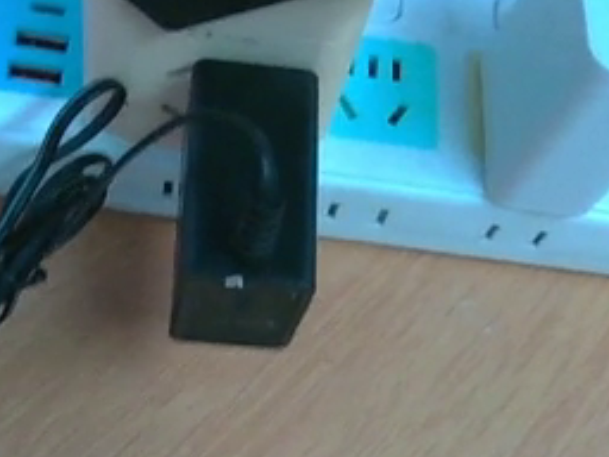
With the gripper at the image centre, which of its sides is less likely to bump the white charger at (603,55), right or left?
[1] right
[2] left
[2] left
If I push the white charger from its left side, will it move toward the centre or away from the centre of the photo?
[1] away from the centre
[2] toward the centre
[1] away from the centre
